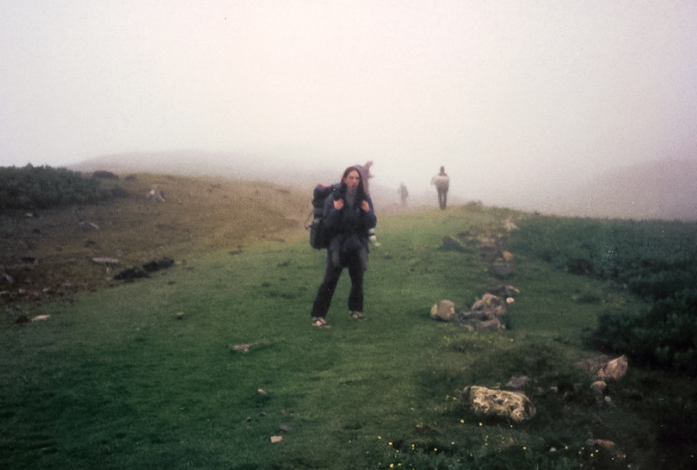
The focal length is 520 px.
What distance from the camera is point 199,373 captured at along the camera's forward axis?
25.2 feet

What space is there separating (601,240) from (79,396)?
48.9 feet

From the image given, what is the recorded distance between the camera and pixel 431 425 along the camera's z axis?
608cm

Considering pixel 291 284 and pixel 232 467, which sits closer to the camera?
pixel 232 467

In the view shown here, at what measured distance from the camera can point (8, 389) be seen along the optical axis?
6833 millimetres

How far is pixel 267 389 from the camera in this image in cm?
720

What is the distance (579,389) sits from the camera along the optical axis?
21.8 feet

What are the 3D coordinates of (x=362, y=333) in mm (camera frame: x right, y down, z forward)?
(269, 1807, 9513)

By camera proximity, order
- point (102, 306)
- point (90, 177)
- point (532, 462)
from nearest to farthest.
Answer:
point (532, 462)
point (102, 306)
point (90, 177)

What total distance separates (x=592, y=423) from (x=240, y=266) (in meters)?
10.8

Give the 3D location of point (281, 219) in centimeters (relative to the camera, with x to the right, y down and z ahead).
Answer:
(-282, -62, 2243)

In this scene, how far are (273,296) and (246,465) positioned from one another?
22.0 ft

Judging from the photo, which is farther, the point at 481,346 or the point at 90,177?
the point at 90,177

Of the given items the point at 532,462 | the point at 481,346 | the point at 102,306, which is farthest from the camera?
the point at 102,306

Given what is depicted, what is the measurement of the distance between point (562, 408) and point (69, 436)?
18.9 ft

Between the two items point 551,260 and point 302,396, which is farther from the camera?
point 551,260

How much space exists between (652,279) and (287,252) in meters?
10.2

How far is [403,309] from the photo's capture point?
11004mm

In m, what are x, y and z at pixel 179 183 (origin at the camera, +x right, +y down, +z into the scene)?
(-8.01, -2.44, 25.52)

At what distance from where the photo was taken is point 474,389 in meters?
6.63

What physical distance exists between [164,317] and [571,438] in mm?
7683

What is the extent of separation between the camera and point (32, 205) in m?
18.2

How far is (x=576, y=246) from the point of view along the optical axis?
15955 mm
